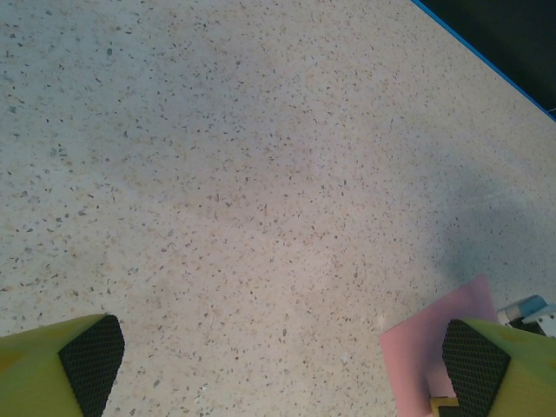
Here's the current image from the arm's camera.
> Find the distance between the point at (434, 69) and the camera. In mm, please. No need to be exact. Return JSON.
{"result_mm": 415}
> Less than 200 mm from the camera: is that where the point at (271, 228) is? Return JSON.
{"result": false}
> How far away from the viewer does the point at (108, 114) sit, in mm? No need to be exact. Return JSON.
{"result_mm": 217}
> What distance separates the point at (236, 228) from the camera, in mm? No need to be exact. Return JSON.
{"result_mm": 251}
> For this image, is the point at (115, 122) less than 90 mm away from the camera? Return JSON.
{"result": false}
